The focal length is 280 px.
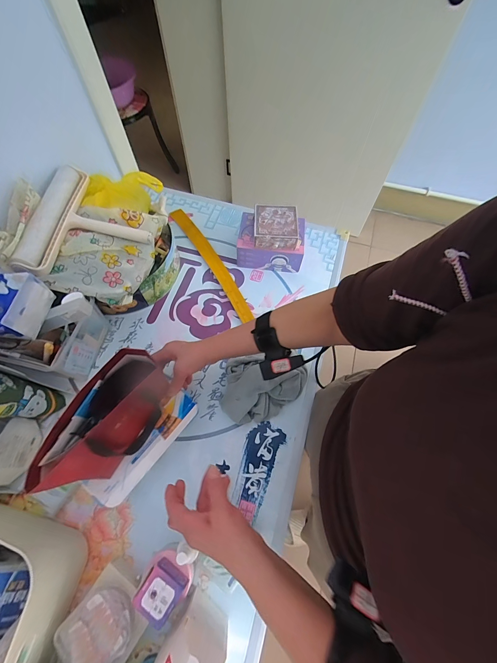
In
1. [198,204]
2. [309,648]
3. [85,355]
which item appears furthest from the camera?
[198,204]

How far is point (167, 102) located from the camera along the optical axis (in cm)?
128.5

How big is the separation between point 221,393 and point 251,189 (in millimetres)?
1299

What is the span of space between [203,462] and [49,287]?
0.400 meters

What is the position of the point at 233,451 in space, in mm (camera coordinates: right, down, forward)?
(-26, 211, 501)

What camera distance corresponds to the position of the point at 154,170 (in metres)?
1.560

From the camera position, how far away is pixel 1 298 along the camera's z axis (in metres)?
0.410

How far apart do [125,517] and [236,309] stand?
1.369 ft

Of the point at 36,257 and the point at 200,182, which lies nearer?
the point at 36,257

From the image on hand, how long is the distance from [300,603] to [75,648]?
29.9 centimetres

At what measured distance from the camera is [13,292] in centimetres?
41.7

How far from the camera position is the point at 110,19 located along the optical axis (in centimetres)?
117.1

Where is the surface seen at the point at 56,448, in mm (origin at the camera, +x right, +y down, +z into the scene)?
(-226, 138, 335)

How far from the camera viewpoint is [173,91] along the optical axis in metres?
1.208

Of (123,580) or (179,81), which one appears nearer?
(123,580)

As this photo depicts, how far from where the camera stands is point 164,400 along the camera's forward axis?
1.515ft

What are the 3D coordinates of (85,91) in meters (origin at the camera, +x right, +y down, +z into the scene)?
(-0.333, -0.490, 0.581)

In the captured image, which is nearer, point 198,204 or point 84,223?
point 84,223

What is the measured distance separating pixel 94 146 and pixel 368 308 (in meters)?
0.741

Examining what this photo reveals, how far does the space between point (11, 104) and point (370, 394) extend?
35.15 inches

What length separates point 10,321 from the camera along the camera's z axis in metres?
0.412

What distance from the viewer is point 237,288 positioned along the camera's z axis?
631 mm

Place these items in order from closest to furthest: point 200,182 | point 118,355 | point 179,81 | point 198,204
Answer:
1. point 118,355
2. point 198,204
3. point 179,81
4. point 200,182
